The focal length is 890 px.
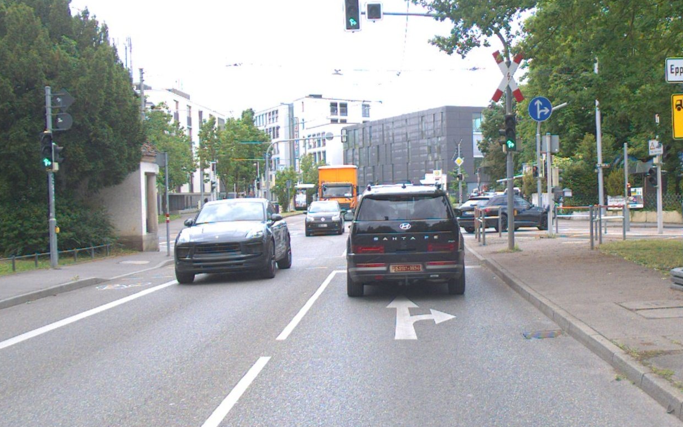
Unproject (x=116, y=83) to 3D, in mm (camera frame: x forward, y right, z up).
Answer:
(27286, -6664, 3687)

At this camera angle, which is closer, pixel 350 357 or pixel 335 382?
pixel 335 382

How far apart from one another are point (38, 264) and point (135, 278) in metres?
3.57

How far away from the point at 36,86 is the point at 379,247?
15.3 meters

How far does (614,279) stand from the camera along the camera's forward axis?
13553mm

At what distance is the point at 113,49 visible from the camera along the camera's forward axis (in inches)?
1169

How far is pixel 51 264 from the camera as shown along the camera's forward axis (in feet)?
80.1

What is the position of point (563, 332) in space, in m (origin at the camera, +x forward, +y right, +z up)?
(10.20, 2.57, -1.32)

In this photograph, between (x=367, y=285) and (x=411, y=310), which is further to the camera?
(x=367, y=285)

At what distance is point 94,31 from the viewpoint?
2808cm

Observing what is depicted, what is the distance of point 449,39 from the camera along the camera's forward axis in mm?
19875

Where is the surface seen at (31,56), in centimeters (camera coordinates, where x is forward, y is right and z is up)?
(2696, -901, 440)

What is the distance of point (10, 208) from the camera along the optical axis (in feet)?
87.1

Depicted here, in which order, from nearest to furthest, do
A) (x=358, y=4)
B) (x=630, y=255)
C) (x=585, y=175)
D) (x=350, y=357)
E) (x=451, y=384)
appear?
(x=451, y=384) < (x=350, y=357) < (x=630, y=255) < (x=358, y=4) < (x=585, y=175)

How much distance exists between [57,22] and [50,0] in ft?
4.30

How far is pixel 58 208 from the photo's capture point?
26956 millimetres

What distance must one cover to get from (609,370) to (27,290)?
41.0ft

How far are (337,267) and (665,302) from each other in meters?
9.98

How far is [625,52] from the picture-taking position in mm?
16071

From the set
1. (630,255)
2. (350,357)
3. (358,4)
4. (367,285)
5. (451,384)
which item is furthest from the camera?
(358,4)

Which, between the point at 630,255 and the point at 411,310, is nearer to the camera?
the point at 411,310

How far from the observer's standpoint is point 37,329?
12.2 metres

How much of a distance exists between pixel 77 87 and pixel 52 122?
2.80 m
